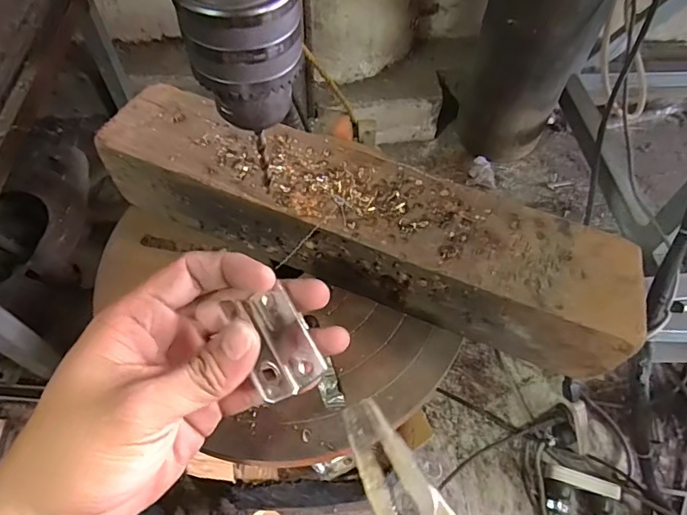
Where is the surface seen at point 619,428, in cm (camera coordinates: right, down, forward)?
(50.3, 31.1, 85.8)

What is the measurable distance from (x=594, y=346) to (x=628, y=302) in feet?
0.120

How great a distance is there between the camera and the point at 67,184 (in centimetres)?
92.6

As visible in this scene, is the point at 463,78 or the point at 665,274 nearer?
the point at 665,274

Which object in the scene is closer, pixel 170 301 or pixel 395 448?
pixel 395 448

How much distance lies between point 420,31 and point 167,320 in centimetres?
114.4

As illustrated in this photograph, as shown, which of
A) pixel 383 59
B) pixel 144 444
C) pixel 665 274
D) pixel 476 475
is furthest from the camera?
pixel 383 59

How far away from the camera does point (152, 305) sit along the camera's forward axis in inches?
9.81

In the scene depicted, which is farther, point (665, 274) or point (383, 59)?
point (383, 59)

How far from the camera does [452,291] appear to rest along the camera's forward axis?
334mm

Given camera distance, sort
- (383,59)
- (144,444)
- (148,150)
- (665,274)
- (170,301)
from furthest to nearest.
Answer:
1. (383,59)
2. (665,274)
3. (148,150)
4. (170,301)
5. (144,444)

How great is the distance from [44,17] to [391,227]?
2.772 ft

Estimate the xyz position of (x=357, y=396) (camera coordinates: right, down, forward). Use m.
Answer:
(0.011, 0.103, 0.355)

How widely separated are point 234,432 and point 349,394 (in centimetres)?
8.6

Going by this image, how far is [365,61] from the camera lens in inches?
43.49

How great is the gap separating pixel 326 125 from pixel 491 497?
667 millimetres

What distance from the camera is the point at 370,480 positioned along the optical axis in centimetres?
23.0

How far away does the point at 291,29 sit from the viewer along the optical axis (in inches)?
8.60

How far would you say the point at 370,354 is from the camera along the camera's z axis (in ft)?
1.224

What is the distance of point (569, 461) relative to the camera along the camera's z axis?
835mm

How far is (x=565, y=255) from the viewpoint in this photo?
329 mm

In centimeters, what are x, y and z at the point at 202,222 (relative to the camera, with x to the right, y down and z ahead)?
(-12.0, -3.0, 41.1)

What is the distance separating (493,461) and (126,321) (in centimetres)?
76.7
